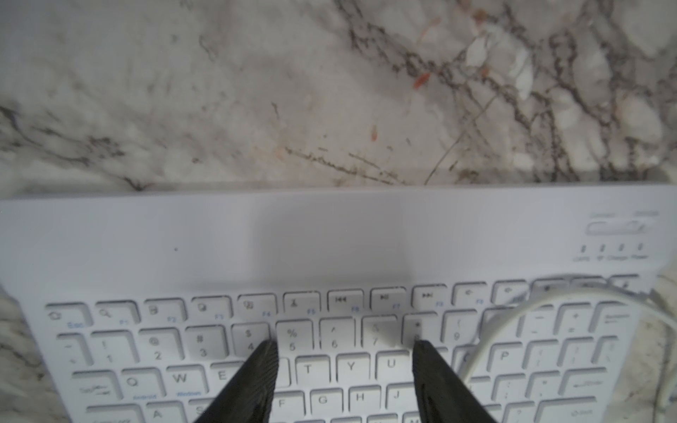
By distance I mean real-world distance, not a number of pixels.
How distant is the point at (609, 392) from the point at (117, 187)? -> 23.1 cm
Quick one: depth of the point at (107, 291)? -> 8.7 cm
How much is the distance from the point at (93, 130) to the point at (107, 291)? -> 5.3 cm
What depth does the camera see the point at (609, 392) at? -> 11.7 cm
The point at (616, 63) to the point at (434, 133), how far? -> 6.6 cm
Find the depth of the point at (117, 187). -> 8.2 cm
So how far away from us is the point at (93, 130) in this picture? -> 7.7 cm
